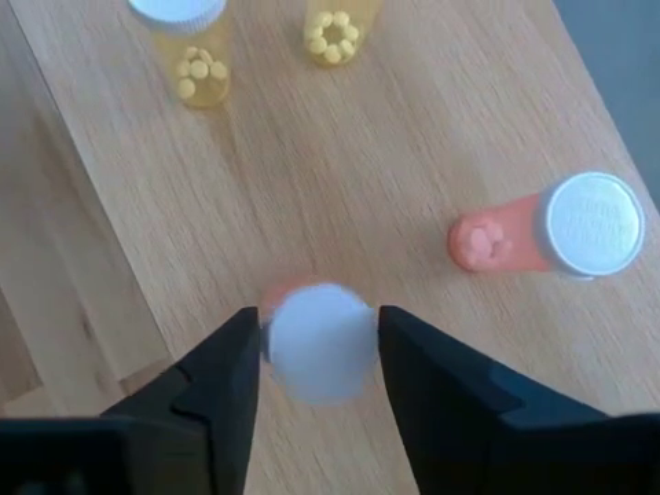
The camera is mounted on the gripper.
Which edge of the image, left or right, should be trimmed inward to remove the pink bottle near (567, 231) while keeping the yellow bottle near (340, 19)?

Right

To bring the pink bottle near (567, 231) within the gripper's grasp, should the gripper travel toward the camera image's right side?

Yes

If an editor dragged the two together until they overlapped, respecting occlusion by depth, which of the yellow bottle near (340, 19) or the pink bottle near (567, 231) would stay fully visible?

The pink bottle

Cutting away the image from the bottom up, is the pink bottle near (567, 231) gone before the yellow bottle near (340, 19)?

Yes

